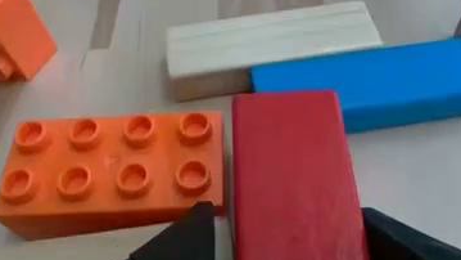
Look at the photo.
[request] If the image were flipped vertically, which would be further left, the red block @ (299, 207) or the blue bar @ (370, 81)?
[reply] the red block
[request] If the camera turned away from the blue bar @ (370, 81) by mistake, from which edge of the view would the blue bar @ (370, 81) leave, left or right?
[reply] right
